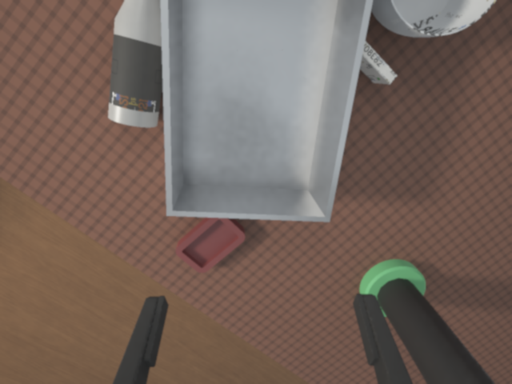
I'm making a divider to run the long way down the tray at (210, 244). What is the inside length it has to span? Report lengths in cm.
6.6

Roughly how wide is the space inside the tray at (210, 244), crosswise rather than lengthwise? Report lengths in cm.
3.6

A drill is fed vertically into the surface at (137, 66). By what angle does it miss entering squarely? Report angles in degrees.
12

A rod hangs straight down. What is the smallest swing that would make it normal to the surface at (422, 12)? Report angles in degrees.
0

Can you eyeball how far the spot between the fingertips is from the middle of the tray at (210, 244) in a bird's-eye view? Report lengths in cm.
12.1

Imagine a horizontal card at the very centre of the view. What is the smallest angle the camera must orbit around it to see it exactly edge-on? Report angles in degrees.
67

